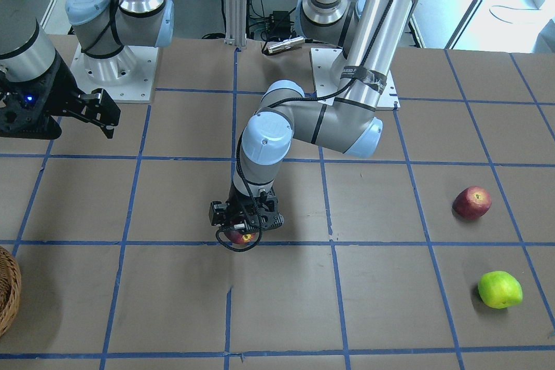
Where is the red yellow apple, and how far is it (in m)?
(472, 202), 0.868 m
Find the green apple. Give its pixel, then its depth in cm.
(498, 290), 75.8 cm
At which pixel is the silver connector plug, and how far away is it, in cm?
(287, 43), 118.7 cm
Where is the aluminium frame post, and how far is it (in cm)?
(235, 10), 108.8 cm
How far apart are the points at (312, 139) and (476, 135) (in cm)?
67.3
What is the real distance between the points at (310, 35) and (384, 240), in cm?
58.5
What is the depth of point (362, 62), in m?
0.600
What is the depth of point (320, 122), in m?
0.627
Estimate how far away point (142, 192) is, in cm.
91.0
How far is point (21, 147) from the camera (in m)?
0.952
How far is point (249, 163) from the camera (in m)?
0.596
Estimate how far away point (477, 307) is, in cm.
80.4
